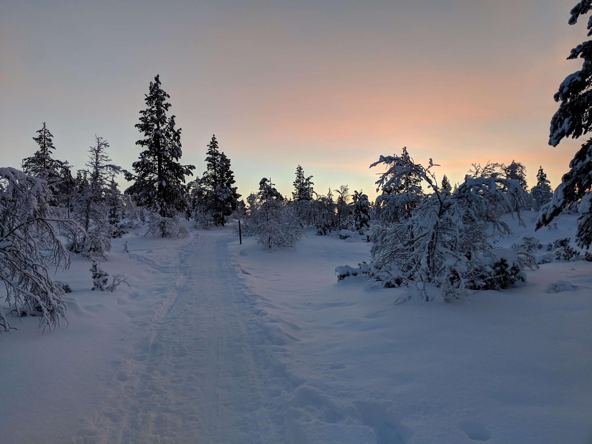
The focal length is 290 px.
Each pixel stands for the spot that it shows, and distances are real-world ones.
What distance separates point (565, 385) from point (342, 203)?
1665 inches

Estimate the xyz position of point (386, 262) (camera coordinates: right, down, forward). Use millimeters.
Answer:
(2428, 1088, 7711)

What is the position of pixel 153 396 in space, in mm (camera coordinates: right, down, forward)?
(-2077, 2540, 4195)

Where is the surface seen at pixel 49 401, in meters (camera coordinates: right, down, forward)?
(-3.28, 2.39, 3.83)

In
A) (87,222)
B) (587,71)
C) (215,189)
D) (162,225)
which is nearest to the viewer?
(587,71)

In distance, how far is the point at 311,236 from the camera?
103ft

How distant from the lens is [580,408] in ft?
10.1

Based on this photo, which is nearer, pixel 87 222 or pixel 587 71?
pixel 587 71

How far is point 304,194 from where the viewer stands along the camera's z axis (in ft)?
157

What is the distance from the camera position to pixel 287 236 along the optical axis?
20.6m

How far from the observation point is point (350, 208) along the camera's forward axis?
44906mm

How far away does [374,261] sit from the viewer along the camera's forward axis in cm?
956

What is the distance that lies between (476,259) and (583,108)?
533 cm

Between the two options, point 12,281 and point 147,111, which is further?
point 147,111

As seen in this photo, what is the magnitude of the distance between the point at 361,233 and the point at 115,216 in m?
29.8

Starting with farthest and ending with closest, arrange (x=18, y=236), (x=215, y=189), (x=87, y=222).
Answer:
(x=215, y=189), (x=87, y=222), (x=18, y=236)

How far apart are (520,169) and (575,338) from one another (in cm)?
542

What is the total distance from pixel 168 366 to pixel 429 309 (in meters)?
5.27

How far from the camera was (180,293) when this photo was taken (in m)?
9.63

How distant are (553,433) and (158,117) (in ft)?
97.1

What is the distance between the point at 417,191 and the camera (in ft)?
23.7

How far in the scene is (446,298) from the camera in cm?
659

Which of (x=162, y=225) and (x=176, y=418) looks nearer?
(x=176, y=418)
